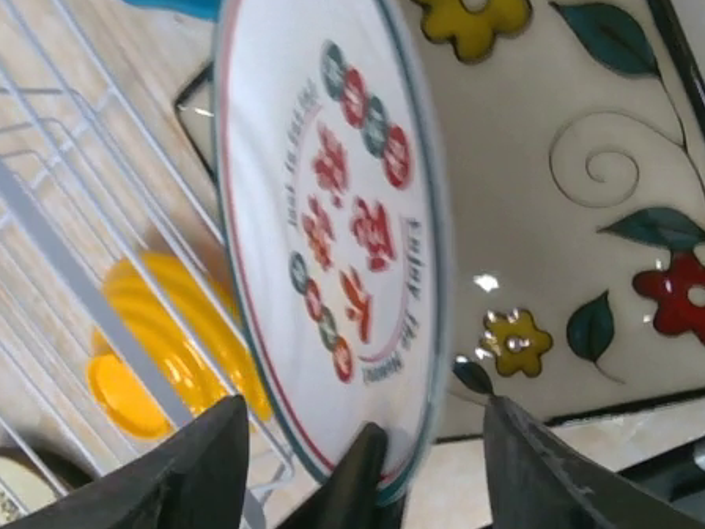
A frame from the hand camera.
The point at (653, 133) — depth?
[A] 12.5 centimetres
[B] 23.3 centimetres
B
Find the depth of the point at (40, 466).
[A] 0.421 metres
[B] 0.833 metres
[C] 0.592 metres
C
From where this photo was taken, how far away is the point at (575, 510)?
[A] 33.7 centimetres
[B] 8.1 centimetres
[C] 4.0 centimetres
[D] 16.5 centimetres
B
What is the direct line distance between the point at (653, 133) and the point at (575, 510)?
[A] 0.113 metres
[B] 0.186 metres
B
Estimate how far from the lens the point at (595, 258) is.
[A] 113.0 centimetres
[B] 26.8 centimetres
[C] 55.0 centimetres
B
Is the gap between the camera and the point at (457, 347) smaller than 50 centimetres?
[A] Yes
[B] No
A
